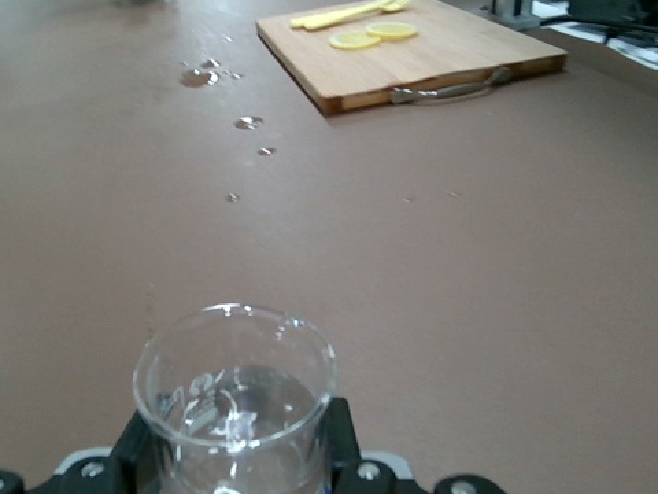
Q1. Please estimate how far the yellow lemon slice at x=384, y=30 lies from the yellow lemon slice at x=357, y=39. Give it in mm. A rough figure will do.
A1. 36

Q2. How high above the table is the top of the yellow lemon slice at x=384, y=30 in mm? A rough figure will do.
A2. 24

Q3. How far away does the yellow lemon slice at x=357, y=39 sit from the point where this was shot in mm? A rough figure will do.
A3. 584

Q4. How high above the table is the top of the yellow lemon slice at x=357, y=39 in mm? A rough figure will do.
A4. 21

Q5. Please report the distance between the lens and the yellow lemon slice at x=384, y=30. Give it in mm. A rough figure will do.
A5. 593

